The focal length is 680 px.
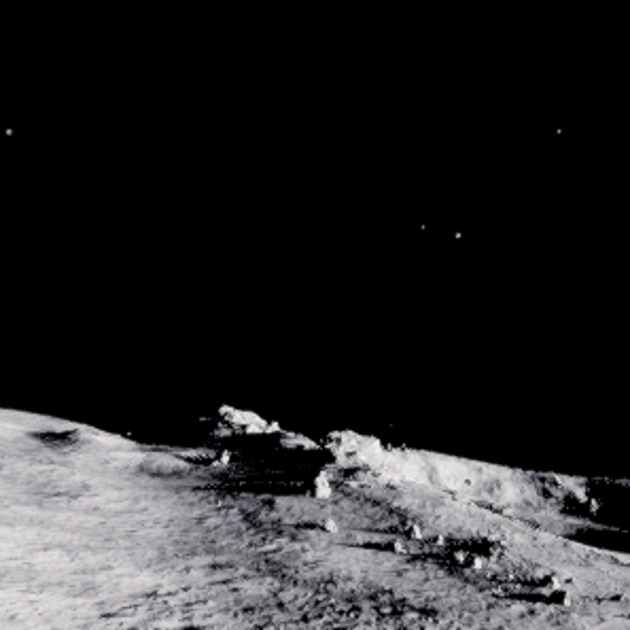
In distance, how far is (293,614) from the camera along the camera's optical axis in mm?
28328

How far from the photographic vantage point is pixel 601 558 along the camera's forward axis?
63550 millimetres

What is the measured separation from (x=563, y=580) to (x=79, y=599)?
40254mm

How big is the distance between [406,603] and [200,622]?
1373 centimetres

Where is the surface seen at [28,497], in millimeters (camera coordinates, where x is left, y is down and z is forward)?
(24947, 16622, 59252)

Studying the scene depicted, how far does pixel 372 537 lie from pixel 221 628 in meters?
39.0

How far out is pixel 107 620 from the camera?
903 inches

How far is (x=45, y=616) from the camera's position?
71.8ft

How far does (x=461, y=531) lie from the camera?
67215 millimetres

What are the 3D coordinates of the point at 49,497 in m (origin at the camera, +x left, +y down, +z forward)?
(24.13, 17.35, 61.76)

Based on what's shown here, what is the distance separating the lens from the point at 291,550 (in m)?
51.9

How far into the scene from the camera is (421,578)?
1768 inches

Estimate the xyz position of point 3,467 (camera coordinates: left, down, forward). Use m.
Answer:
(31.99, 16.62, 70.67)

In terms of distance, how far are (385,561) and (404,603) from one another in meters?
18.0

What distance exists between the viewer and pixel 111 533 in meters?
48.9

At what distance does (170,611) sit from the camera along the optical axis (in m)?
25.7
